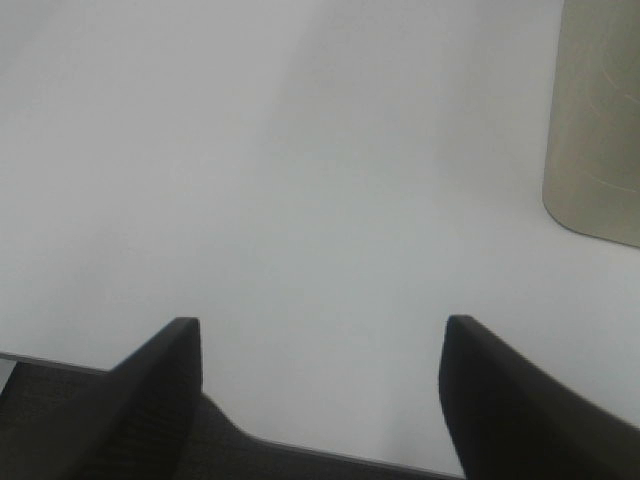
- What's the z-distance of the white table seen at (300, 150) from the camera? Roughly is fine.
- 43 cm
- How far is the white table seen at (300, 150) to point (491, 262)? Roughly is fine.
- 18 cm
- Point (144, 249) from point (322, 234), distance? Roughly is fine.
- 14 cm
- is point (144, 249) further away than 60 cm from cam
True or false?
- false
- What's the distance to point (587, 276) from the camera position? Roughly is fine.
- 36 cm
- how far between point (243, 269) and point (587, 276)
Roughly is fine.
- 25 cm
- distance camera point (322, 234)
Roughly is fine.
- 39 cm
